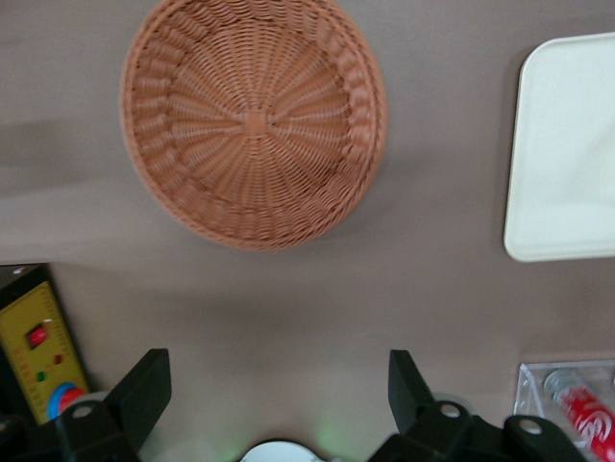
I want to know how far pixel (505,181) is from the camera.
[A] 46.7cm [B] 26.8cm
A
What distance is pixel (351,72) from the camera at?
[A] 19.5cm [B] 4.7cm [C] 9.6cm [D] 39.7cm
D
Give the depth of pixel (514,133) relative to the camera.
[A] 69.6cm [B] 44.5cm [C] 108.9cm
B
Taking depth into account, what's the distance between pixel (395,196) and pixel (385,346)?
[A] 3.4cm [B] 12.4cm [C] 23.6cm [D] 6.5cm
C
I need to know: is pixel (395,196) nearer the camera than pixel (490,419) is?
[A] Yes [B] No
A
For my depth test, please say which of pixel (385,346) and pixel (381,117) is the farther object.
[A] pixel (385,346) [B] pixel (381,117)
A
